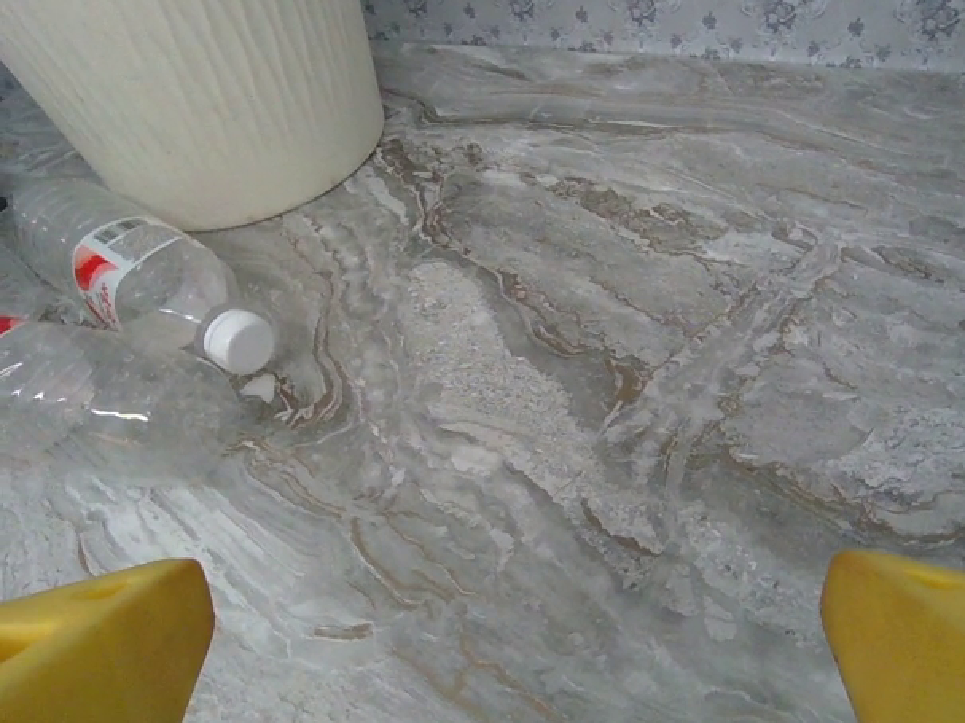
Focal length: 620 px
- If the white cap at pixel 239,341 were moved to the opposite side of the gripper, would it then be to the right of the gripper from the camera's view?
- yes
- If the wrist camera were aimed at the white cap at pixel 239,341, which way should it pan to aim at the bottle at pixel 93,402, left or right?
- left
